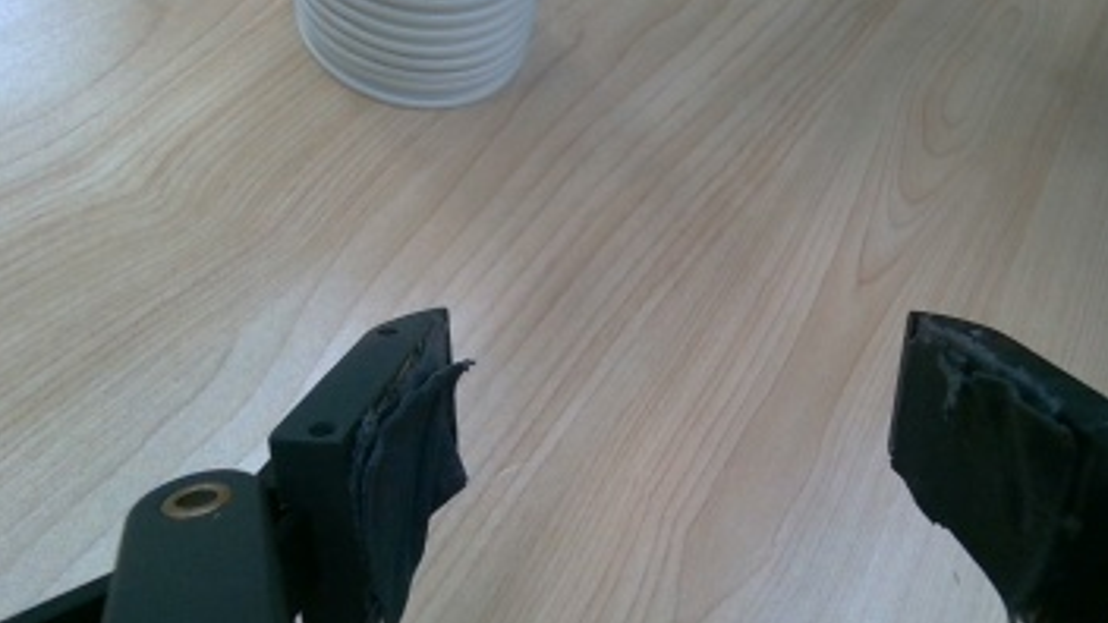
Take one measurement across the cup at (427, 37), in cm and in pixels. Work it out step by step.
True size ≈ 6.5 cm
Edges: (303, 37), (527, 37)
Size in the image = 527 − 303 = 224 px
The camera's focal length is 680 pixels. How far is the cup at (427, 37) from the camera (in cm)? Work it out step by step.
Depth = focal length × true size ÷ size in the image = 680 × 6.5 ÷ 224 = 19.7 cm
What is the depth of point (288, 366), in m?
0.165
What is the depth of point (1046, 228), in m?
0.260
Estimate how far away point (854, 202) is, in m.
0.239
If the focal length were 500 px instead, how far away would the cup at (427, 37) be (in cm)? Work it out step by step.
Depth = focal length × true size ÷ size in the image = 500 × 6.5 ÷ 224 = 14.5 cm
